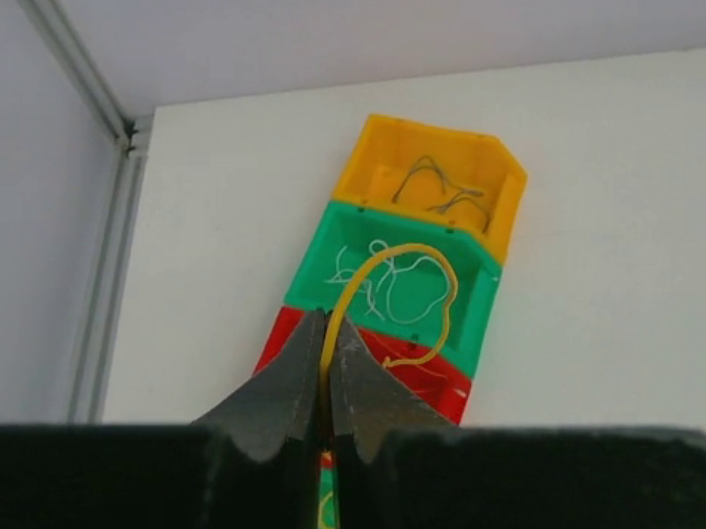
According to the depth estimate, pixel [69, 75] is 68.2 cm from the camera.
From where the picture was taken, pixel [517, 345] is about 57.6 cm away.
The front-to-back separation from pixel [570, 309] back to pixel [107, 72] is 13.5 cm.
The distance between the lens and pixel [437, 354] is 52.0 cm.
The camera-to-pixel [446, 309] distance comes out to 59.2 cm.
